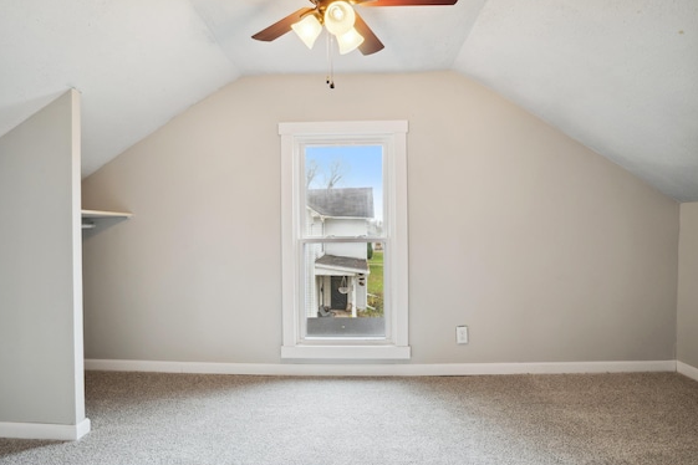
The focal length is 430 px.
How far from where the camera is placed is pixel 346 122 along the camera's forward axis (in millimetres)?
3208

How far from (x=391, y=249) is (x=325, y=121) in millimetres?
1100

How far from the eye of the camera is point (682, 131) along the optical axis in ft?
7.79

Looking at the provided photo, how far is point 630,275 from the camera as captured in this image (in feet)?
10.5

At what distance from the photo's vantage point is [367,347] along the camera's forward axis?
10.5ft

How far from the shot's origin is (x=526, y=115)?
10.4 feet

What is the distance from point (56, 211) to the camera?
7.42ft

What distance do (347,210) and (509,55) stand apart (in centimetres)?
153

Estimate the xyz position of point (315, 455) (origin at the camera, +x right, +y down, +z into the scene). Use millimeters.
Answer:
(-168, 1112, 2117)

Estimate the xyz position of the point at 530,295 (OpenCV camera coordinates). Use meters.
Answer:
(1.36, 0.47, 3.21)

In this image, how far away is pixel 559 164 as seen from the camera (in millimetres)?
3190

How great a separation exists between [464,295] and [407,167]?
1.06 meters

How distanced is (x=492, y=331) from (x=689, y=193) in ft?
5.40

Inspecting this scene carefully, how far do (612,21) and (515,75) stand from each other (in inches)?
34.1

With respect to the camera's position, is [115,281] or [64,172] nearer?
[64,172]

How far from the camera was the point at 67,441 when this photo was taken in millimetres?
2259

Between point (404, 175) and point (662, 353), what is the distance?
7.74 feet

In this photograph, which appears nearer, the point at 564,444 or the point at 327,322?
the point at 564,444

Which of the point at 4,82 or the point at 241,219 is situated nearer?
the point at 4,82

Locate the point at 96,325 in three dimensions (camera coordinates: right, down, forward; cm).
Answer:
(-199, 73, 332)

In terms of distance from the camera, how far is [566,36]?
218 cm
